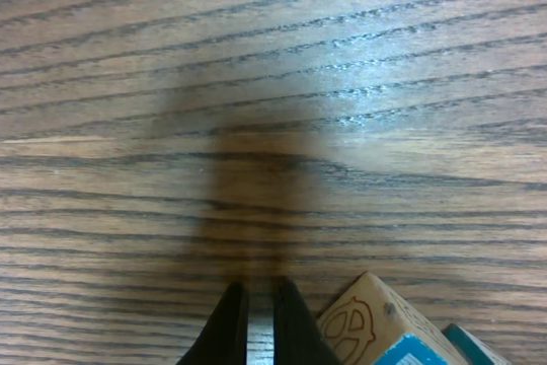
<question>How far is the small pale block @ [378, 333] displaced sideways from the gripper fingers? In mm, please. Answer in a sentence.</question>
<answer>The left/right gap between the gripper fingers and the small pale block @ [378, 333] measures 31 mm to the right.</answer>
